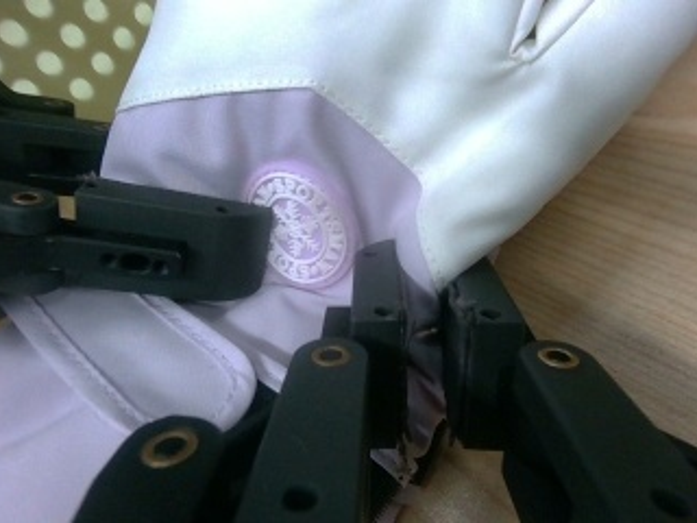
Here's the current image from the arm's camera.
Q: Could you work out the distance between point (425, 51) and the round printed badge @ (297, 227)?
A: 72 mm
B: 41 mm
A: B
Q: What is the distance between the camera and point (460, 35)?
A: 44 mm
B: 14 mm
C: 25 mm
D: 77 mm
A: D
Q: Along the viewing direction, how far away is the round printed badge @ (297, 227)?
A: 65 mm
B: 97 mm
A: B
